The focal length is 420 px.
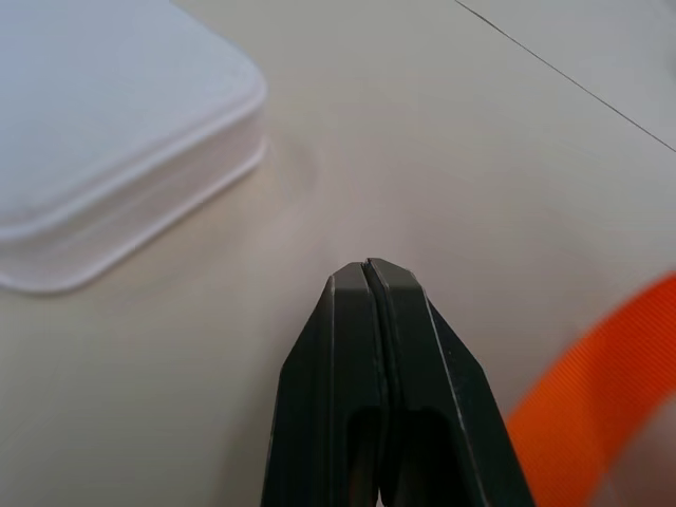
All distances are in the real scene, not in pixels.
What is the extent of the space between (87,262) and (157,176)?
24 millimetres

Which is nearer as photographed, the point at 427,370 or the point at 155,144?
the point at 427,370

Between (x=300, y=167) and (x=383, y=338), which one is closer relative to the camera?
(x=383, y=338)

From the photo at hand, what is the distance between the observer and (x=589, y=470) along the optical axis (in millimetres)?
98

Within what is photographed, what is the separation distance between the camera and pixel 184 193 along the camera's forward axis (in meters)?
0.101

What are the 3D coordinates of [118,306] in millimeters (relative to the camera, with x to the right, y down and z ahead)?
(-49, 12, 96)

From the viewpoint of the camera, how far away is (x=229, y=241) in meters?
0.110

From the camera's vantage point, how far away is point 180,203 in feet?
0.332

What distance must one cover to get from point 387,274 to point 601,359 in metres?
0.070

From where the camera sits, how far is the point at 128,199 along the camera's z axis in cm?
8.9

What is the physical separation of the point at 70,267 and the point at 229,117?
0.050 m

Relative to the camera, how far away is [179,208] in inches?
4.00

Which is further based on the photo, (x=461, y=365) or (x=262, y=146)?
(x=262, y=146)

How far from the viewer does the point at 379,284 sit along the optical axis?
0.075 metres

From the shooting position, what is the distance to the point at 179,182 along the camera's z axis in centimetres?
9.8

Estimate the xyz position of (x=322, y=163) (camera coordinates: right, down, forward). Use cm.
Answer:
(-0.3, -2.8, 13.1)

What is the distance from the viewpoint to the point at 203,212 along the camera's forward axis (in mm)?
107

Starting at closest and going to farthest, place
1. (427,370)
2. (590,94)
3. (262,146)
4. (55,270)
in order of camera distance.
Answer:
1. (427,370)
2. (55,270)
3. (262,146)
4. (590,94)

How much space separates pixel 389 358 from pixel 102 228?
66 millimetres

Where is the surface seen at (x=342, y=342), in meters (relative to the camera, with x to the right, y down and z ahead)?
(0.002, 0.014, 0.064)

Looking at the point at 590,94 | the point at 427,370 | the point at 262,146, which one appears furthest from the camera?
the point at 590,94
